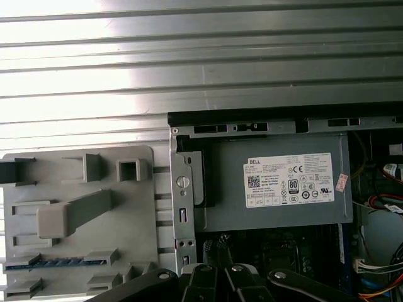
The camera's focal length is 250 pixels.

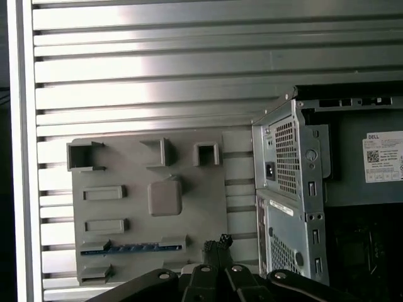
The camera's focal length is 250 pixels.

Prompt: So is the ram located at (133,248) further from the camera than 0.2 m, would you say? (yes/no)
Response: Yes.

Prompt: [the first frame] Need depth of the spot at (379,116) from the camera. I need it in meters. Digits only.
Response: 0.207

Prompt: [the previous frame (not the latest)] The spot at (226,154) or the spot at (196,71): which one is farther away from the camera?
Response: spot at (196,71)

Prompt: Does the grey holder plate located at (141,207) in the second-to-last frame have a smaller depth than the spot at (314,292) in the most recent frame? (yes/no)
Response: No.

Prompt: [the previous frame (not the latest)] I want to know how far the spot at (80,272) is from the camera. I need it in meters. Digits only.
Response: 0.356

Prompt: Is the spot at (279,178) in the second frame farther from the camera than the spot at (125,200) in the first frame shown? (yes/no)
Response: No.

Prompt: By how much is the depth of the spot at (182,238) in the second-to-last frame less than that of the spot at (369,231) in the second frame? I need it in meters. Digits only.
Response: 0.151

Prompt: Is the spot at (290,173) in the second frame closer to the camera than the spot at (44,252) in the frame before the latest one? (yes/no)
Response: Yes.

